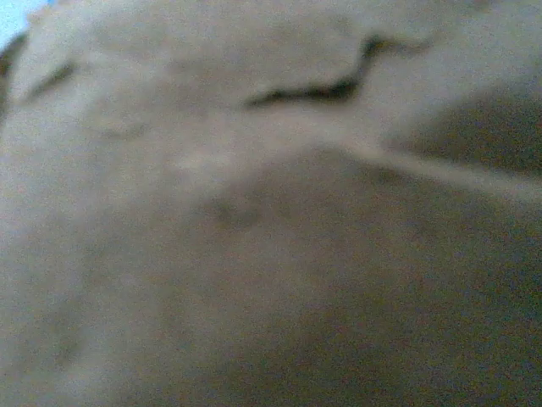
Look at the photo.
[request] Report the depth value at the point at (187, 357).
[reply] 4.4 centimeters
